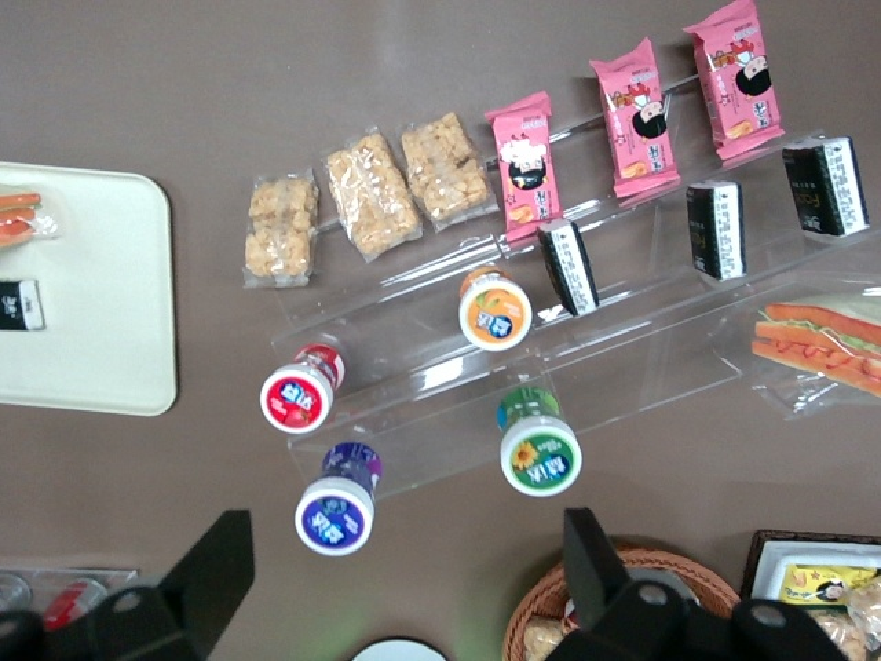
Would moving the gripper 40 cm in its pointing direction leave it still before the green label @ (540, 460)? no
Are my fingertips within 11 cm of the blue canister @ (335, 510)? no
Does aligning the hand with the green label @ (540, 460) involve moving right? yes
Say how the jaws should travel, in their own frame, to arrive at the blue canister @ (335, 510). left: 7.0 cm, down: 10.0 cm, forward: 20.7 cm
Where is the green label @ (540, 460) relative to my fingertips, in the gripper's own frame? right: 7.3 cm, down: 6.2 cm, forward: 20.3 cm
